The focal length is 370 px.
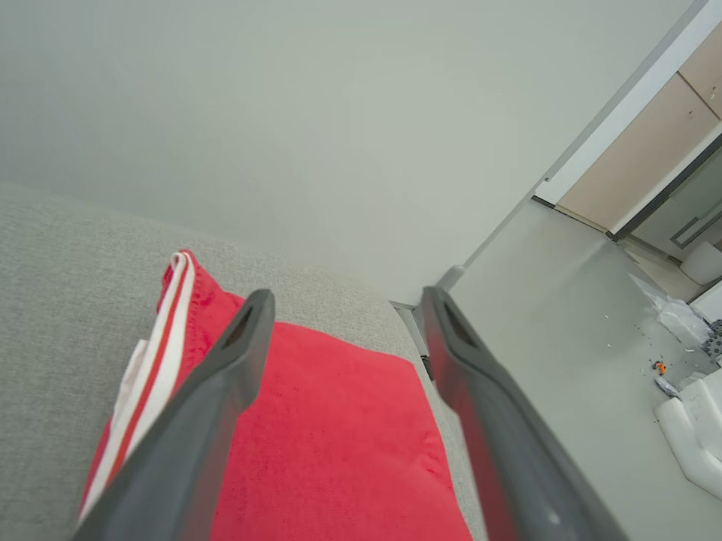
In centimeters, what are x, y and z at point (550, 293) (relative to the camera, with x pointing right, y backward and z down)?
(88.7, -181.7, 10.9)

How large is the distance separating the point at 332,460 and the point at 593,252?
3032 millimetres

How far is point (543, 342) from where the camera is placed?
1.444 meters

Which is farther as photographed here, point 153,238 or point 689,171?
point 689,171

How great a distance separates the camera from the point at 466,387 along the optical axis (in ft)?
0.262

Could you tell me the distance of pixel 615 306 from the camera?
2.142 meters

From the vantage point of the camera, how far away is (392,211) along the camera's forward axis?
760 millimetres

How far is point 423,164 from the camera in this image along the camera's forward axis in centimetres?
70.6

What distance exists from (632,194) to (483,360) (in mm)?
3666

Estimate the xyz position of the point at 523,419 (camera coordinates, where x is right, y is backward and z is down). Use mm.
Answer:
(30, -70, 27)

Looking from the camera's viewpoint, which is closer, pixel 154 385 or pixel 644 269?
pixel 154 385

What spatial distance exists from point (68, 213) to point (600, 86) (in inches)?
32.96

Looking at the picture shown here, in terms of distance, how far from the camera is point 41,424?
169mm

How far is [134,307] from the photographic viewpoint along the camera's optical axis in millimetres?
242

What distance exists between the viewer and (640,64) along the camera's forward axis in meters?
0.673

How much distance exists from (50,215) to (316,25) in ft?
1.396

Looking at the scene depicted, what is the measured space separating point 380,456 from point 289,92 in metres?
0.522

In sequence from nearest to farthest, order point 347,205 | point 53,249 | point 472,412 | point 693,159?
point 472,412 → point 53,249 → point 347,205 → point 693,159

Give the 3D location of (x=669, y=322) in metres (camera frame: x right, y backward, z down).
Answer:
(1.837, -2.304, 0.312)

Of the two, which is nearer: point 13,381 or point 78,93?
point 13,381

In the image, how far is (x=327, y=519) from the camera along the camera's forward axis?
18.3 cm

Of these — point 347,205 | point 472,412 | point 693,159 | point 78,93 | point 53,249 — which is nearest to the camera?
point 472,412

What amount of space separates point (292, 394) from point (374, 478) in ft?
0.216
